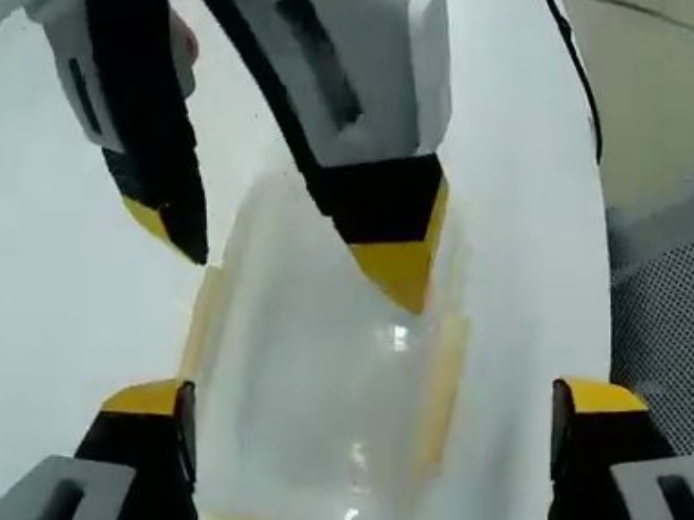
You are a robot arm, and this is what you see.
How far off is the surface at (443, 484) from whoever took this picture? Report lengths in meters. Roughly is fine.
It's 0.19 meters away.
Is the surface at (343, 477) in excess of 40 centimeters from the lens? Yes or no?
No
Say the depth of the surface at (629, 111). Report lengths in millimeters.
Approximately 1075 millimeters.
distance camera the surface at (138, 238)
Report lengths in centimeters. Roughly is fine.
The depth is 27 centimeters.
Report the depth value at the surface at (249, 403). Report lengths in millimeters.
The surface at (249, 403) sits about 222 millimeters away.
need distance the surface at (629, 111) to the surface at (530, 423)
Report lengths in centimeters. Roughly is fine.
My estimate is 144 centimeters.
